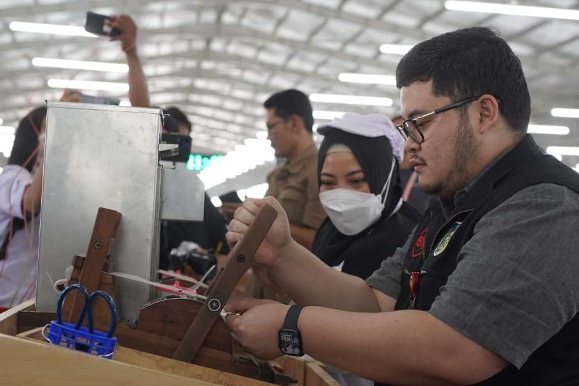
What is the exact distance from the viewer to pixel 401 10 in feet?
39.5

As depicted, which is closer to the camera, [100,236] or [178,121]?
[100,236]

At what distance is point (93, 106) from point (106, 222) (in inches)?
9.9

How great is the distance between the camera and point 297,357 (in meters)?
1.56

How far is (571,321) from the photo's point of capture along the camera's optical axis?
3.70 ft

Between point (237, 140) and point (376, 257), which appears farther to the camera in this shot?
point (237, 140)

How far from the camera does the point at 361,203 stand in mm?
2172

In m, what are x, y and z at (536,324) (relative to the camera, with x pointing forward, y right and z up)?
(1.04, 0.38, -0.20)

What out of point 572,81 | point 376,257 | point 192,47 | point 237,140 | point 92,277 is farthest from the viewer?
point 237,140

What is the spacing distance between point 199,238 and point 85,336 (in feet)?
8.73

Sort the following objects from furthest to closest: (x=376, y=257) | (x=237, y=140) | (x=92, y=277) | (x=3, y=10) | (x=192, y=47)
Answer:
(x=237, y=140)
(x=192, y=47)
(x=3, y=10)
(x=376, y=257)
(x=92, y=277)

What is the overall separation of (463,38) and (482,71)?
0.08m

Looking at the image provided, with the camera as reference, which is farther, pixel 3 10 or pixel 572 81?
pixel 572 81

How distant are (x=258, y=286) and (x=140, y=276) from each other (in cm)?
150

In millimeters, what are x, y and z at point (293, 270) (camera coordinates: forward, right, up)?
(1598, 9, -182)

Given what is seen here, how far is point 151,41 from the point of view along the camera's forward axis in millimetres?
14835

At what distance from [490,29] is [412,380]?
719mm

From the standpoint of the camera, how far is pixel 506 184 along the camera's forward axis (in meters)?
1.19

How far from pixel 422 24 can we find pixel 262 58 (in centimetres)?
568

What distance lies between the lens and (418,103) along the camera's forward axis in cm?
132

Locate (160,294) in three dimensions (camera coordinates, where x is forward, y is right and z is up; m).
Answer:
(1.43, -0.27, -0.21)

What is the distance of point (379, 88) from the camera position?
17139mm

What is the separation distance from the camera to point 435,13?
11.7 metres
